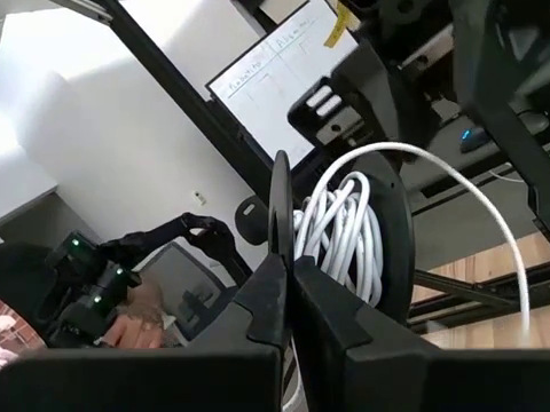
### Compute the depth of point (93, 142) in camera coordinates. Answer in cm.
Estimated at 293.2 centimetres.

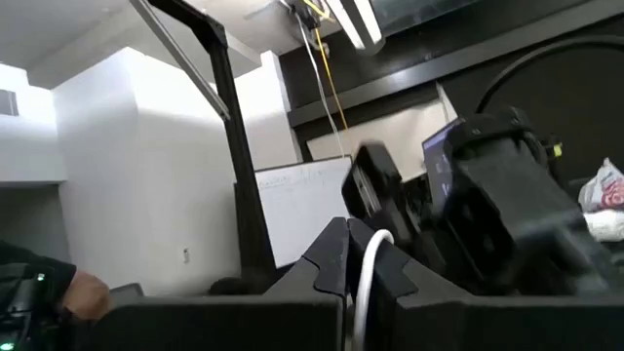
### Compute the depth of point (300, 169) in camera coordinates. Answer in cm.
Estimated at 309.2 centimetres.

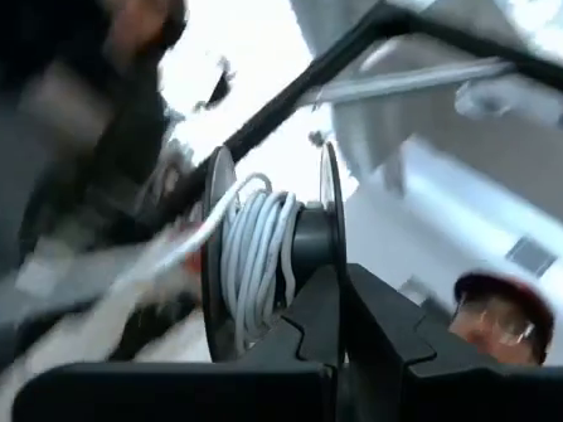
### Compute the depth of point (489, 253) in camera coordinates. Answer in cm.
Estimated at 305.4 centimetres.

